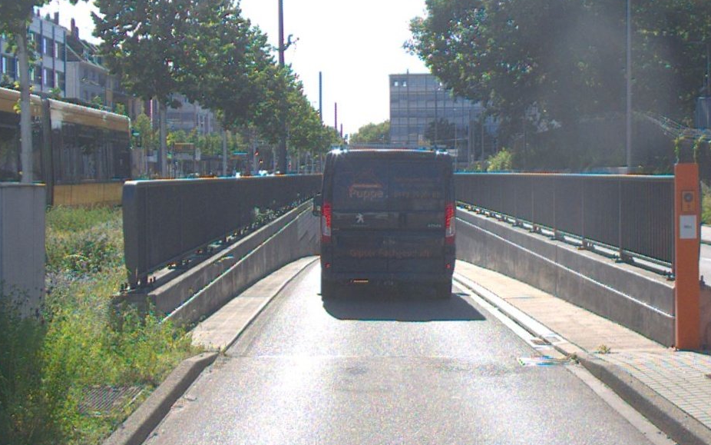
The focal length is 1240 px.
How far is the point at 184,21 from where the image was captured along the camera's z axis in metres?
23.0

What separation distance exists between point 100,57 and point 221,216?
17.1ft

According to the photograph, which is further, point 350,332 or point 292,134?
point 292,134

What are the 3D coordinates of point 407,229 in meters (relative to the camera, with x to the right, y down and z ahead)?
(0.75, 0.09, 17.82)

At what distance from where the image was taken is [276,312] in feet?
54.6

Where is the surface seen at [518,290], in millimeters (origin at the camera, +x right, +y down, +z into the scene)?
(2693, 1063, 20407)

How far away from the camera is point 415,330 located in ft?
47.1

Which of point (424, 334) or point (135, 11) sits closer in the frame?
point (424, 334)

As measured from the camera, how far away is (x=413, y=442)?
7.69m

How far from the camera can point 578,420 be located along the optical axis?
8.39 meters

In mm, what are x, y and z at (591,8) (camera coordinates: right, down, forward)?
(12287, -10606, 63738)

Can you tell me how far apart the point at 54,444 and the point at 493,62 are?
65.9 m

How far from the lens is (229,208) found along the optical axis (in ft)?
65.8

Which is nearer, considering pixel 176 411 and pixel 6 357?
pixel 6 357

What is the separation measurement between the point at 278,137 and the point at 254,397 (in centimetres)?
4446

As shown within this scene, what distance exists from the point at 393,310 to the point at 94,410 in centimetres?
955

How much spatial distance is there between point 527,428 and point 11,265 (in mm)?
3716

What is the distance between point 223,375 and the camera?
10.4 meters

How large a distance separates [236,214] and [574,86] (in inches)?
2045

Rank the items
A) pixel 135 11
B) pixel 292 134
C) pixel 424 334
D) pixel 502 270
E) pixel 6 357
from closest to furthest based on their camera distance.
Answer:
pixel 6 357 < pixel 424 334 < pixel 135 11 < pixel 502 270 < pixel 292 134

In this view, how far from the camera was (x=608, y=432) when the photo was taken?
8019mm

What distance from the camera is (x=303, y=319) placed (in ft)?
50.9

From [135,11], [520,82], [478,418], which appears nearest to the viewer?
[478,418]
